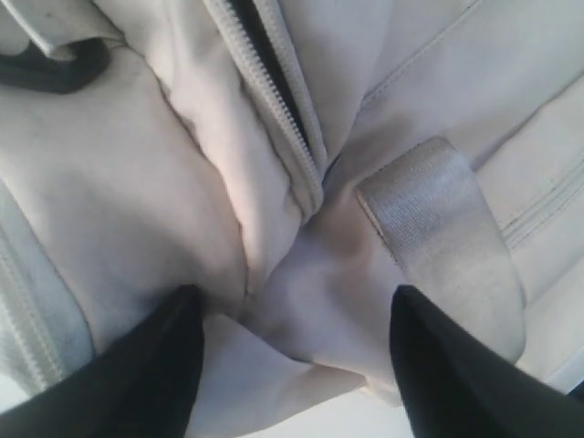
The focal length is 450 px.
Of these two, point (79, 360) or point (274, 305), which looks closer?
point (79, 360)

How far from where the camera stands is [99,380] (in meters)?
0.07

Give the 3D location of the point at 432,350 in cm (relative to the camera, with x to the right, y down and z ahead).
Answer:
(2.9, 3.1, 9.3)

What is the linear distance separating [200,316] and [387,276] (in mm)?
58

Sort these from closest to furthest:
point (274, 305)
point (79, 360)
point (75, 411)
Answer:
point (75, 411) < point (79, 360) < point (274, 305)

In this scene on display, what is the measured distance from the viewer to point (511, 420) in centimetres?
6.3

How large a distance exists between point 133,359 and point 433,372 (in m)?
0.06

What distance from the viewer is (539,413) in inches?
2.55

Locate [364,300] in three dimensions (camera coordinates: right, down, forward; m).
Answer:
(0.023, 0.032, 0.140)

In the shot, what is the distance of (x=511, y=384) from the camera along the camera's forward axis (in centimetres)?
7.3

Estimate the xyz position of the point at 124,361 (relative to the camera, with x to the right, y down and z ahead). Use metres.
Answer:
(-0.029, 0.029, 0.081)

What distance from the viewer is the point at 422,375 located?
3.92 inches

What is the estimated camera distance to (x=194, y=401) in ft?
0.38

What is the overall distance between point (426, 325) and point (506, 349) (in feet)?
0.28

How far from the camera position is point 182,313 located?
0.10m

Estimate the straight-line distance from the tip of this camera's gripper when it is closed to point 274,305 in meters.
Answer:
0.01

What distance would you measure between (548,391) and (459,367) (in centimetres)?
1.4

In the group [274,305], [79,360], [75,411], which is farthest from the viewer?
[274,305]

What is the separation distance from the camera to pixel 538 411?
6.5 cm

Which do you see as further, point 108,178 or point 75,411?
point 108,178

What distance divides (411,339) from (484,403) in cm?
3.6

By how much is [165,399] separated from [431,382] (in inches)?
2.17

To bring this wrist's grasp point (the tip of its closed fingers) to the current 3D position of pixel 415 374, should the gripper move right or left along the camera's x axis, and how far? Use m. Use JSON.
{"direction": "right", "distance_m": 0.027}

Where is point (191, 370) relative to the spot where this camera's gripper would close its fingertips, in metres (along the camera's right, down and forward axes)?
(-0.026, 0.010, -0.010)

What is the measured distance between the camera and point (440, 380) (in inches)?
3.51
